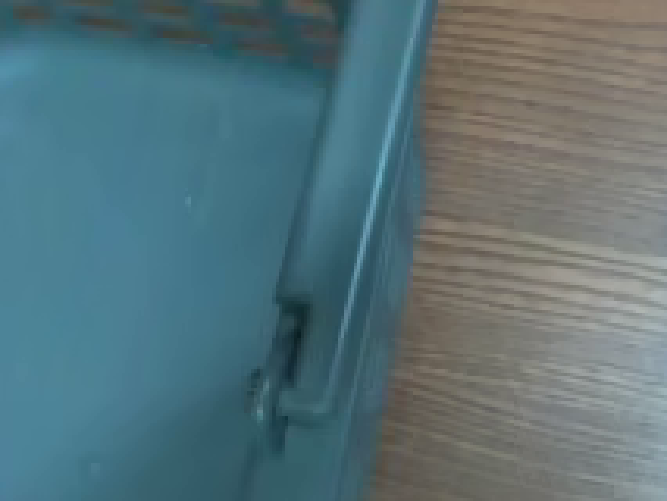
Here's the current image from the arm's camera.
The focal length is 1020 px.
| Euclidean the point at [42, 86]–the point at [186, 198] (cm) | 9.1 |
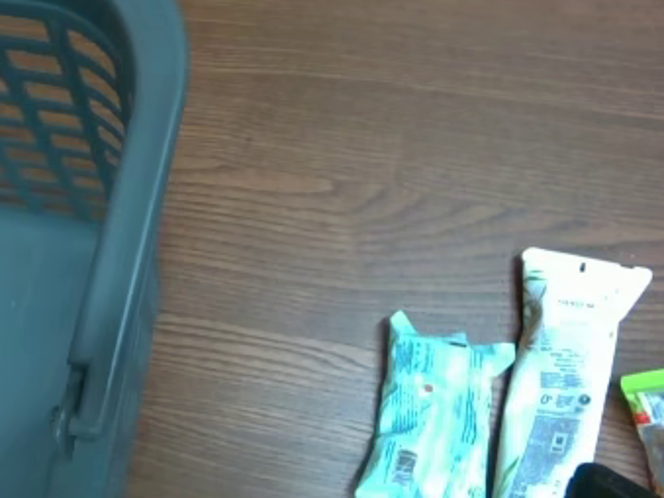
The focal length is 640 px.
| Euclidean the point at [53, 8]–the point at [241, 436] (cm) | 30.2 |
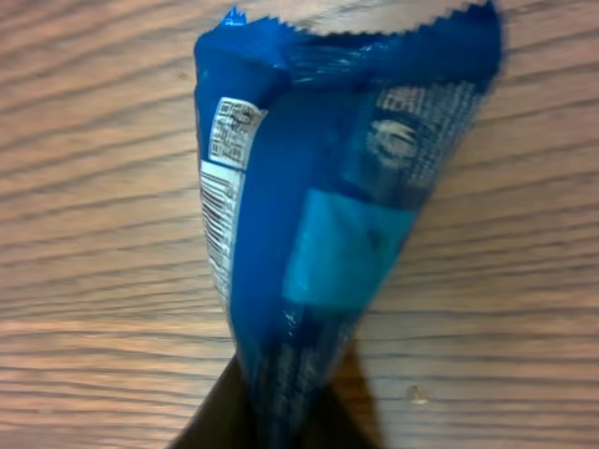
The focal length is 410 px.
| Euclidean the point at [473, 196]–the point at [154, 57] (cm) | 11.5 |
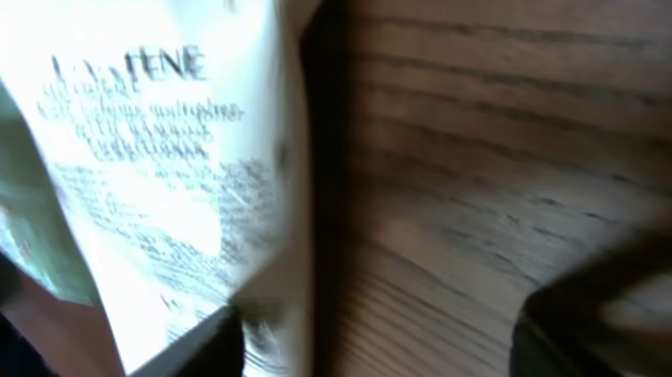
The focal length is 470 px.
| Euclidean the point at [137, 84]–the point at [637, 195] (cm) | 9.0 |
